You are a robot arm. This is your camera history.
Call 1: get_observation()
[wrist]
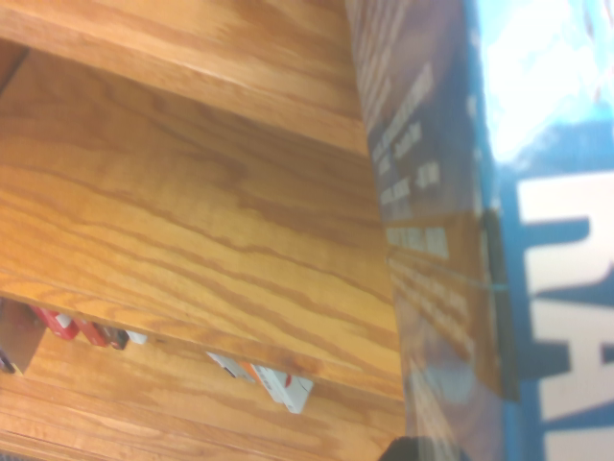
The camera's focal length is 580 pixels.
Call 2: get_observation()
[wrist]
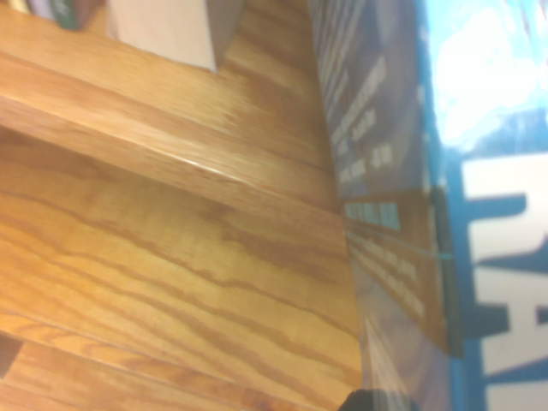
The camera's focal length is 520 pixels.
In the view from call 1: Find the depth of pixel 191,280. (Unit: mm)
roughly 562 millimeters
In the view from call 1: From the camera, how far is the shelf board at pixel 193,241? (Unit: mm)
roughly 584 millimeters
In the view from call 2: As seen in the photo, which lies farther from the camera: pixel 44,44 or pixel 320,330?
pixel 320,330
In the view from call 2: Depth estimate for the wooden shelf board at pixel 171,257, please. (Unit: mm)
roughly 532 millimeters
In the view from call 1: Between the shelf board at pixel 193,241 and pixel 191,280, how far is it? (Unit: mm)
roughly 43 millimeters
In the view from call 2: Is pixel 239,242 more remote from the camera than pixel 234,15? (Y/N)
Y
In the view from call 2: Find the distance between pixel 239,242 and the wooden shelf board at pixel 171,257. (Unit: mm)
roughly 74 millimeters
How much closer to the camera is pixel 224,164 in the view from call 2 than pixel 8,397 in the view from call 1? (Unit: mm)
625 millimeters
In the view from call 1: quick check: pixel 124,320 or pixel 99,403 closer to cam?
pixel 124,320
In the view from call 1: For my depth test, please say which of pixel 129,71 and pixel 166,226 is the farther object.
pixel 166,226
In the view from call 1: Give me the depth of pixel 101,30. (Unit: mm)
roughly 246 millimeters
